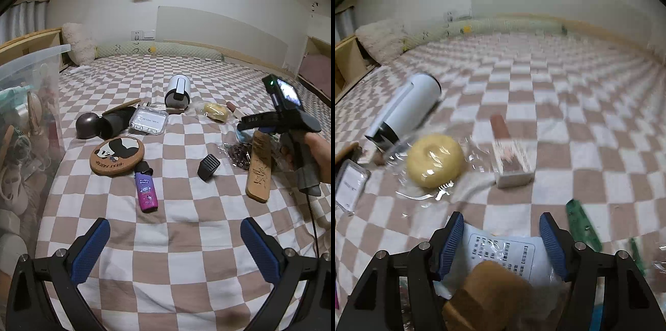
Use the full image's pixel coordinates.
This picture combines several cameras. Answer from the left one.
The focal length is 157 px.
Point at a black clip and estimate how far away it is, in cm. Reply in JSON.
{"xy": [208, 167], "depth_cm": 22.4}
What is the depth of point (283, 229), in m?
0.185
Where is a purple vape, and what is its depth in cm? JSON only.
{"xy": [146, 188], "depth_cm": 20.8}
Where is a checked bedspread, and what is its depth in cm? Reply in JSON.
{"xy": [175, 244], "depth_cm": 17.0}
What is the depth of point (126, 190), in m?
0.213
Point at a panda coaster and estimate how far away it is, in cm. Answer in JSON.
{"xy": [117, 155], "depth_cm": 24.2}
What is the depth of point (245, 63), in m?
0.927
